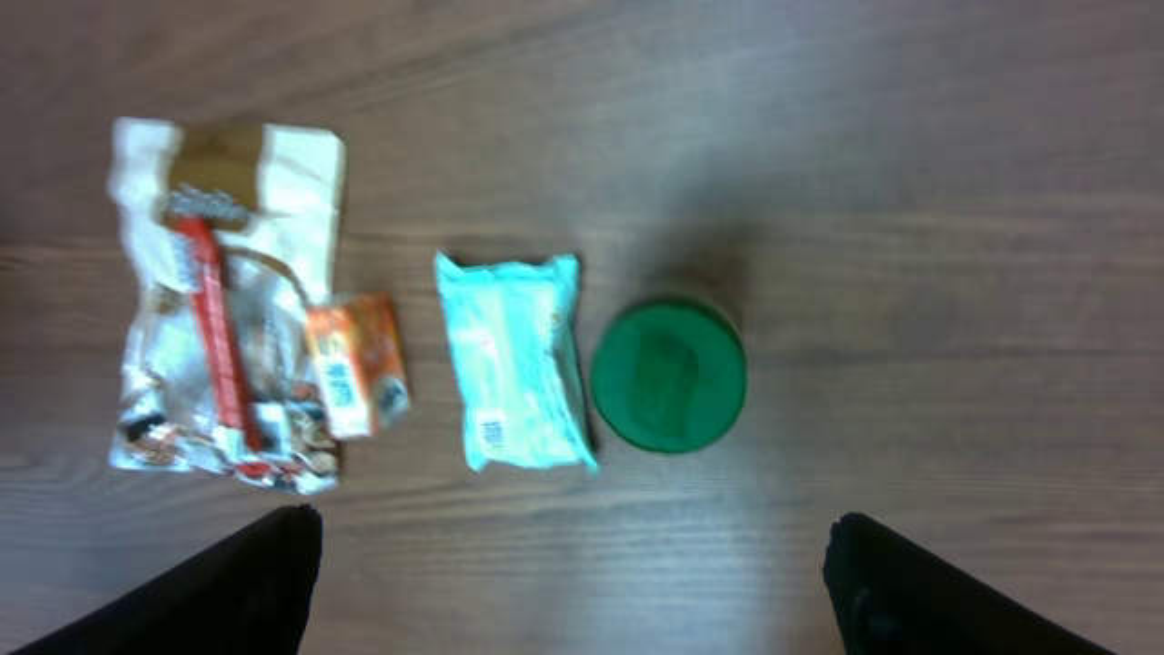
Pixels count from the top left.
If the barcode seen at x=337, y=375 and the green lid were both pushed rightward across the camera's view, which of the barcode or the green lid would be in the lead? the green lid
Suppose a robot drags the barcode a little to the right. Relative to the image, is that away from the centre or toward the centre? toward the centre
